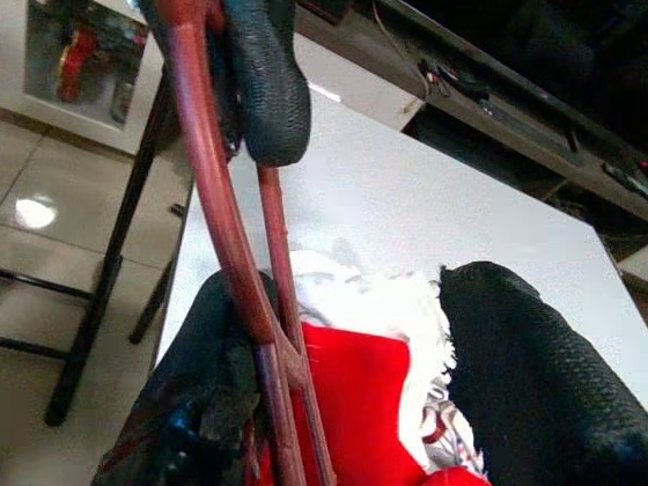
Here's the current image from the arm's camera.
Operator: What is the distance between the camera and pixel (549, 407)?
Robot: 6.2 cm
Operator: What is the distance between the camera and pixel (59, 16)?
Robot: 105.9 cm
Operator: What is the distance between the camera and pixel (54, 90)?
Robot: 119.1 cm
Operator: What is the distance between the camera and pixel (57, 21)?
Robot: 106.6 cm
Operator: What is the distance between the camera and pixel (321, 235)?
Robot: 45.5 cm
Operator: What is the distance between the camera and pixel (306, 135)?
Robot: 11.1 cm
